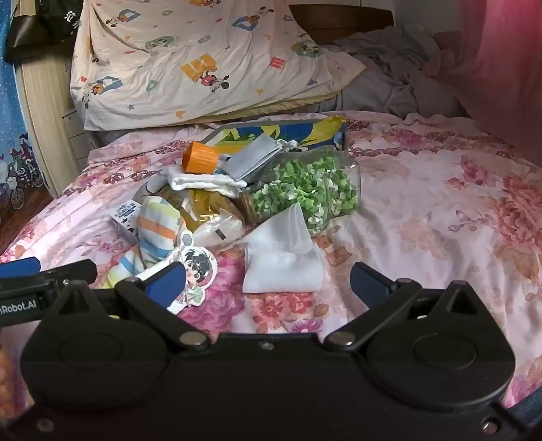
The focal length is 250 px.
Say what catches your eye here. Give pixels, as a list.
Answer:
- clear jar [315, 190]

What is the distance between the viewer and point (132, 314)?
2.71 inches

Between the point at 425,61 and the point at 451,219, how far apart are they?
0.927 m

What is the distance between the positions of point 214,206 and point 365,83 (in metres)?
0.628

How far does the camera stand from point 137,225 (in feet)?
0.894

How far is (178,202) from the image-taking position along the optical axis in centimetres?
32.2

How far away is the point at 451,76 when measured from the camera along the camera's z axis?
65.7 cm

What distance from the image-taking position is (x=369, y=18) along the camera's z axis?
109.4 centimetres

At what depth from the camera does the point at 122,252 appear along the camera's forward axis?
328 mm

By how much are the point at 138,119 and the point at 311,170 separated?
0.654m

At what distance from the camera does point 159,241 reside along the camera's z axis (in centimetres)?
25.7

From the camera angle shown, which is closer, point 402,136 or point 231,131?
point 402,136

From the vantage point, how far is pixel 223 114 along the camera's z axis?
73.4 cm

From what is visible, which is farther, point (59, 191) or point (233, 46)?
point (59, 191)

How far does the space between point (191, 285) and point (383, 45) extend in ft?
3.868

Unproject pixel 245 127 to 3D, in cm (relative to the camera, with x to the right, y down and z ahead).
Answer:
(-7.2, -24.1, 71.9)

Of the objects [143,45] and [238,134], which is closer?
[238,134]

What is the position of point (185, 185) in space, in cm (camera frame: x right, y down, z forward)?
(-11.5, -3.2, 33.3)
